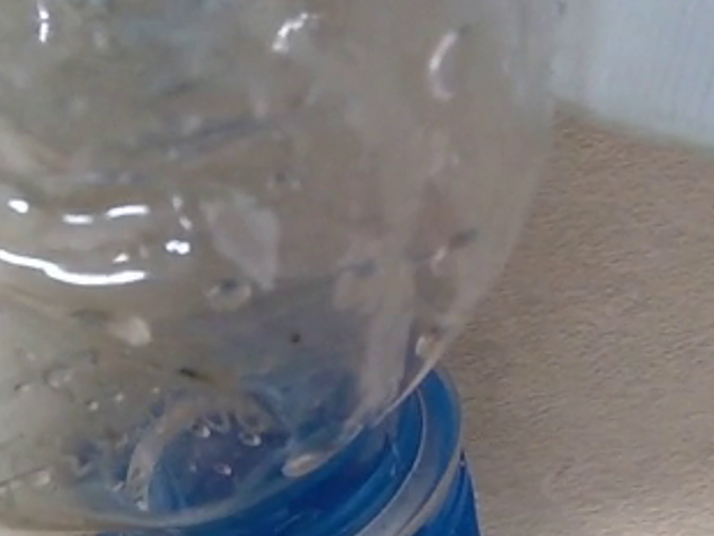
How far is the spot at pixel (338, 509) from where the picture was taken?
6.3 centimeters
Depth to the spot at pixel (595, 417), please.
10.1 centimeters
In this image, is the spot at pixel (516, 301) over 5 centimeters away from the camera?
yes
From the camera, how far is the spot at pixel (696, 246)?
9.4 centimeters
How far into the scene is the spot at pixel (581, 495), counting from the camera?
10.5 centimeters
I'm wondering how far the spot at pixel (595, 417) is from the spot at pixel (696, 246).
2.2 centimeters
The spot at pixel (338, 509) from the spot at pixel (613, 319), distance?
4.6 centimeters
